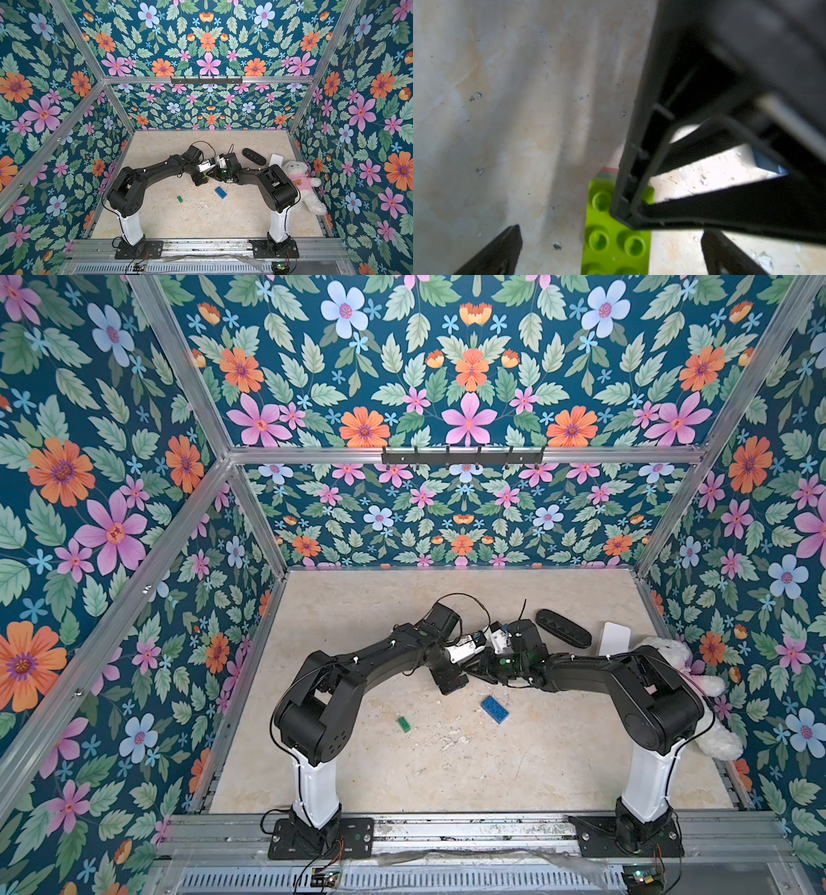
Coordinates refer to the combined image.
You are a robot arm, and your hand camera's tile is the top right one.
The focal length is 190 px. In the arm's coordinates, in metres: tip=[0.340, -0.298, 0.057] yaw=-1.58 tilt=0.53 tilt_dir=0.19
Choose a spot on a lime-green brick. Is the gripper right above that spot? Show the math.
Lime-green brick: pixel (613, 265)
Going straight down, the gripper lands at: (621, 205)
Offset right in the image ~ 0.000 m
Offset up in the image ~ -0.011 m
Image right, in the arm's axes = (cos(yaw), sin(yaw)) = (cos(-1.58), sin(-1.58)) = (-0.009, -1.000)
Image up, in the arm's axes = (-sin(yaw), cos(yaw)) = (1.000, -0.009)
Move = offset right * image right + offset up * image up = 0.000 * (-0.009, -1.000) + (-0.011) * (1.000, -0.009) = (-0.011, 0.000) m
Target = tip + move = (0.340, -0.298) + (-0.011, 0.000) = (0.329, -0.298) m
Length of the move = sqrt((-0.011)**2 + 0.000**2) = 0.011 m
Lined up (within 0.02 m)? 0.011 < 0.02, so yes
